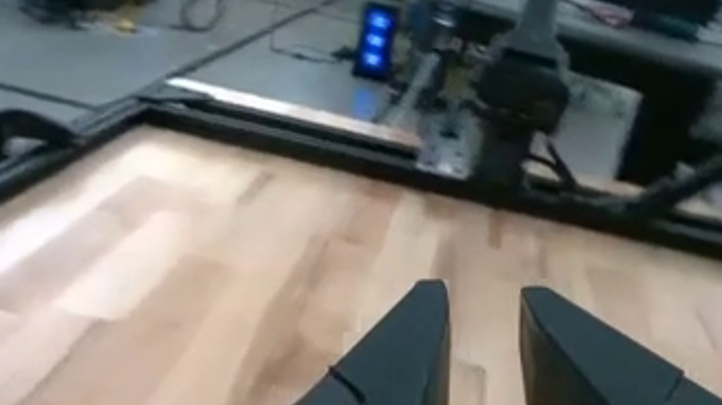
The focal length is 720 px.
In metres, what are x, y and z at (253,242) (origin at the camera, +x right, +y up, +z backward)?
(-0.085, -0.032, -0.586)

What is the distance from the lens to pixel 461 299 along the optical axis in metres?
0.551

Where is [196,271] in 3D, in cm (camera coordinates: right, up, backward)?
(-11.7, -4.9, -52.6)

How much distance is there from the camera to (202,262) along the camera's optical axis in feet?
1.777

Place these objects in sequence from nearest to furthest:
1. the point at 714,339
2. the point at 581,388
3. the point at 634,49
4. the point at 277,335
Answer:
1. the point at 581,388
2. the point at 277,335
3. the point at 714,339
4. the point at 634,49

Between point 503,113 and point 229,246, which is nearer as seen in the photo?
point 229,246

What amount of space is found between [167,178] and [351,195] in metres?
0.173

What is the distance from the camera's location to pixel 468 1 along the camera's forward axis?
1.138 meters

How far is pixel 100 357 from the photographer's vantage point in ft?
1.380

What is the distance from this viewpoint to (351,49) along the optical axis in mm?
4792

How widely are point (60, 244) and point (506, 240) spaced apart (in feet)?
1.251

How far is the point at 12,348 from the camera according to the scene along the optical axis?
41.4cm

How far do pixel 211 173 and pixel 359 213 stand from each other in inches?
5.83

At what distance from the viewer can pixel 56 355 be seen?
414 millimetres

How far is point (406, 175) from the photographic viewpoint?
0.757 metres

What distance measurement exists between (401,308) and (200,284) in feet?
1.417

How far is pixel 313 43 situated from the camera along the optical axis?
4851mm

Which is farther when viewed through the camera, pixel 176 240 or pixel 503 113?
pixel 503 113

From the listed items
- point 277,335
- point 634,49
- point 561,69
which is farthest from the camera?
point 634,49

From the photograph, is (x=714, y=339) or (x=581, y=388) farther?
(x=714, y=339)

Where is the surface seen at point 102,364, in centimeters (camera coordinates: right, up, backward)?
(-14.3, -9.0, -41.4)

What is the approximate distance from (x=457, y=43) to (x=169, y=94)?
50.7cm

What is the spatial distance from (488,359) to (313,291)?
0.447ft
